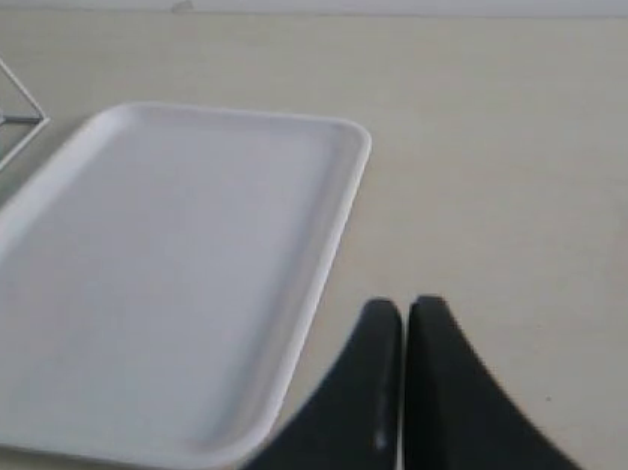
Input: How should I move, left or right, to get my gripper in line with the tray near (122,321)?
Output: left
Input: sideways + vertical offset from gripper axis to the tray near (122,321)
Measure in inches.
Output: 5.4 to the left, then 5.1 down
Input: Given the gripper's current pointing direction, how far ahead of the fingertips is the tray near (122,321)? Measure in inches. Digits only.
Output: 8.2
